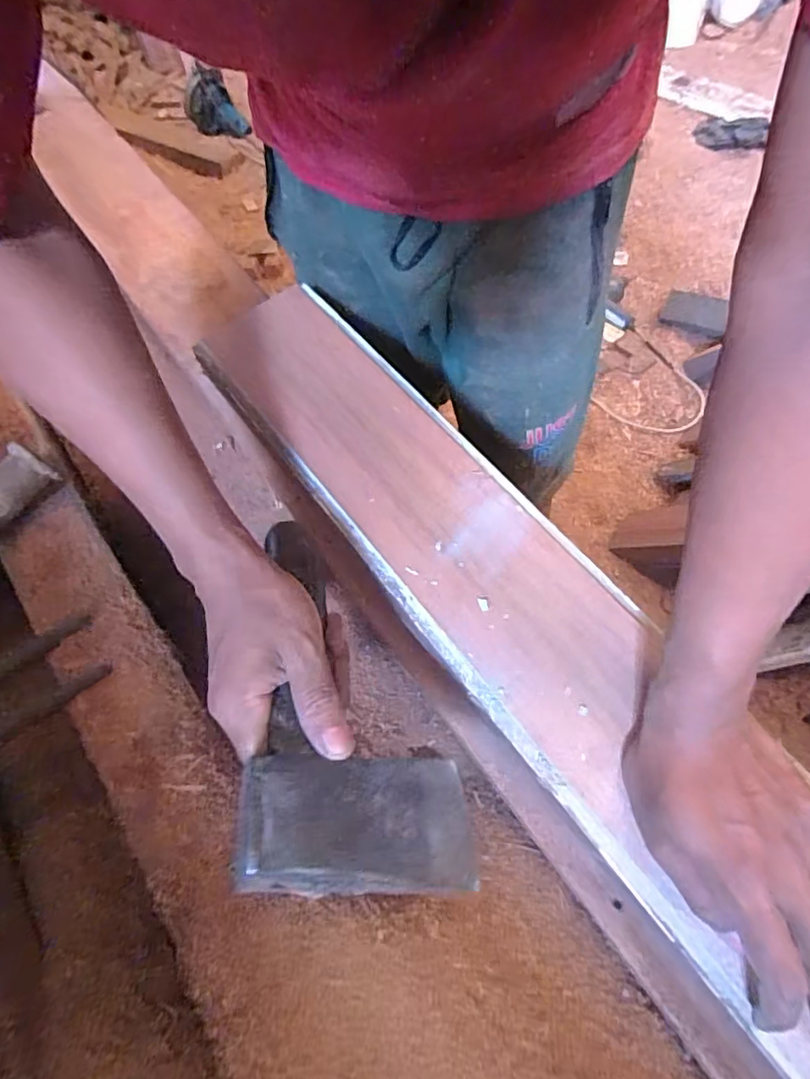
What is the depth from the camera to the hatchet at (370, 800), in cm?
39.4
